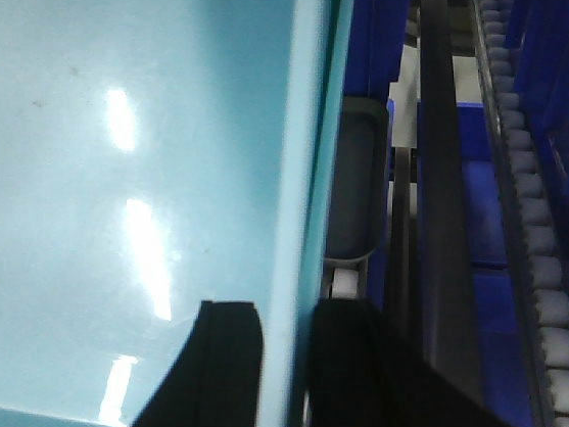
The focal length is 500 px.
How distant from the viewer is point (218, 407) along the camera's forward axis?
77 mm

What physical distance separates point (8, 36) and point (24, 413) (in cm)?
15.0

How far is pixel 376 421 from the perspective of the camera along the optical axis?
0.250ft

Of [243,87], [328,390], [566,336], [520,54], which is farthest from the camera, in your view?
[520,54]

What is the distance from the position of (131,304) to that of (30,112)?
85mm

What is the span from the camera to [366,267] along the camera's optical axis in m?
0.47

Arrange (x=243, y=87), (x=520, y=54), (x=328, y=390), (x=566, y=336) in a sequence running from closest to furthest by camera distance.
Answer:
(x=328, y=390)
(x=243, y=87)
(x=566, y=336)
(x=520, y=54)

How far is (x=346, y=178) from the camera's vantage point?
49.2 centimetres

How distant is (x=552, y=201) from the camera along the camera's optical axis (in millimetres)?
487

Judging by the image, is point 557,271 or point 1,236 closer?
point 1,236

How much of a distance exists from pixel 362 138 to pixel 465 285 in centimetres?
20.6

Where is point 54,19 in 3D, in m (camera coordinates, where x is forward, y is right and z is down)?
(0.188, -0.085, -0.072)

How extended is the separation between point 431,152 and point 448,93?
9.4cm

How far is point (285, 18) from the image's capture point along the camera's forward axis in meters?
0.19

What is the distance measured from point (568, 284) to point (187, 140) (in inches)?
14.27

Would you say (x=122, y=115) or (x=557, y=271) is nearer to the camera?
(x=122, y=115)

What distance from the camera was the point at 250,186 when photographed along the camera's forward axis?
0.20 meters

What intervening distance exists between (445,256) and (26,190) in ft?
1.01

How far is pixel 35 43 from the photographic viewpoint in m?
0.19

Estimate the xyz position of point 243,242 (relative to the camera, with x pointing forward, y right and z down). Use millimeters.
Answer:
(197, -16, 11)

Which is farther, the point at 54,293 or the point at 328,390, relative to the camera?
the point at 54,293

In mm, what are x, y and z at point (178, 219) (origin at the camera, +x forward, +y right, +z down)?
(197, -41, 2)

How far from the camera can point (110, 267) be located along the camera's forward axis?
19.9 cm
